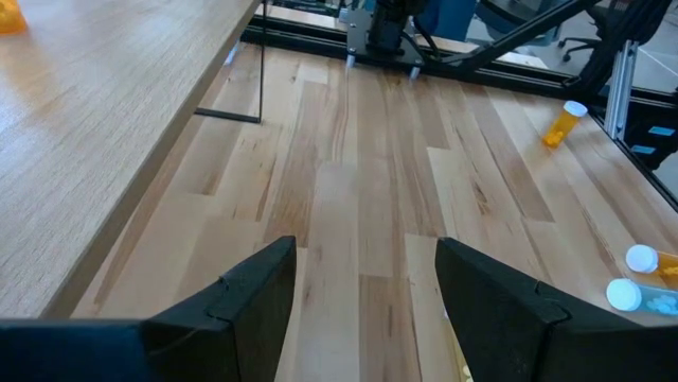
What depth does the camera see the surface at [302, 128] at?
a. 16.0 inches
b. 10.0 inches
a. 16.0 inches
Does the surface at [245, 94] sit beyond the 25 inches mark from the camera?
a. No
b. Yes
a. No
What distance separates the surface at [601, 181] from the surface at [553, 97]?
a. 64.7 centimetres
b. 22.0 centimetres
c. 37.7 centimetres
b. 22.0 centimetres
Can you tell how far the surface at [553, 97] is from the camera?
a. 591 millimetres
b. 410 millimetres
a. 591 millimetres
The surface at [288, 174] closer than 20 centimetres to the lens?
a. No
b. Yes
a. No
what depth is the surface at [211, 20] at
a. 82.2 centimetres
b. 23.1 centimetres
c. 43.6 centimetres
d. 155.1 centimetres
b. 23.1 centimetres
